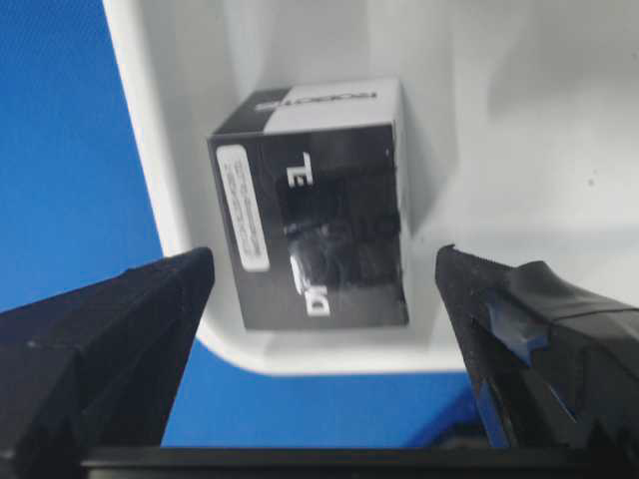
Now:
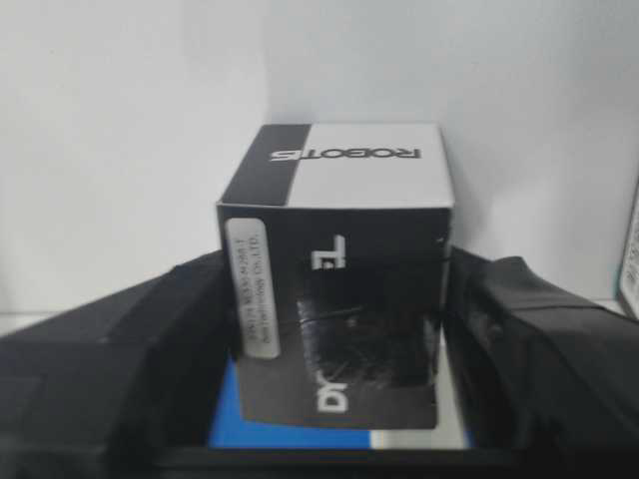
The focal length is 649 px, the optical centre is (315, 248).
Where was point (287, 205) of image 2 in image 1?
moved
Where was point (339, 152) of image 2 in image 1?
moved
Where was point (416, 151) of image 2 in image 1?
moved
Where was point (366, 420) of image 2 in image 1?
moved
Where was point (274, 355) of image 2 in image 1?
moved
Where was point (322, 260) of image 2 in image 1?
moved
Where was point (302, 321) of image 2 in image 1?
moved
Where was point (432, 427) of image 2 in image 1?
moved
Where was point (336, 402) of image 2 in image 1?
moved
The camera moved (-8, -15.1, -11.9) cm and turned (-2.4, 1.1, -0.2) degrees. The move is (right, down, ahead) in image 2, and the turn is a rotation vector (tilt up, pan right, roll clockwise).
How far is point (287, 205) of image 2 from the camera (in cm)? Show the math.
Same point in image 1: it moved, so can't triangulate
Estimated depth ≈ 12.5 cm
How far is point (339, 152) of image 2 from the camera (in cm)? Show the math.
Same point in image 1: it moved, so can't triangulate
Estimated depth ≈ 15.1 cm
